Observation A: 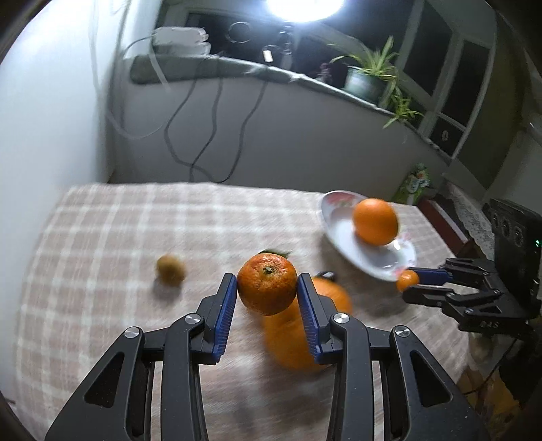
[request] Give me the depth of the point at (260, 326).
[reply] 17.5 cm
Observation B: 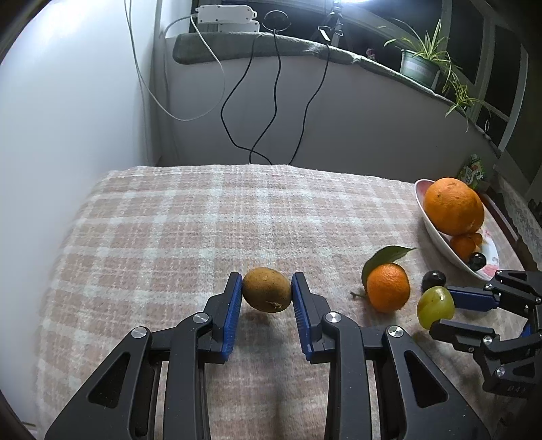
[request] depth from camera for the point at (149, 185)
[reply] 20.1 cm
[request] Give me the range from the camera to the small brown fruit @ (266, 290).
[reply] 10.8 cm
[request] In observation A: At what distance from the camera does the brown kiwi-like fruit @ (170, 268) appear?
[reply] 16.9 cm
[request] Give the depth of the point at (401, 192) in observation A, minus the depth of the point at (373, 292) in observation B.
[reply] 75.2 cm
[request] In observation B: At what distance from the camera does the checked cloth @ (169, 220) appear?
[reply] 17.3 cm
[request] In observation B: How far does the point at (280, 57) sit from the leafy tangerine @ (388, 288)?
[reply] 46.5 cm
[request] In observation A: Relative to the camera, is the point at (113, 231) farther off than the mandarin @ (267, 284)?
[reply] yes
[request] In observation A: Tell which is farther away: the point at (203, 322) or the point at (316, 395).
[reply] the point at (316, 395)
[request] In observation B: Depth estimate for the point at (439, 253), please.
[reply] 18.8 cm
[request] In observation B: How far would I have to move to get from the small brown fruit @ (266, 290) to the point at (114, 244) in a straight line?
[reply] 14.0 cm
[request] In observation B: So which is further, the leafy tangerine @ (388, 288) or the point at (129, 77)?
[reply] the point at (129, 77)
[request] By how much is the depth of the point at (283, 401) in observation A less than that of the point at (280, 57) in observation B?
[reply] 21.8 cm
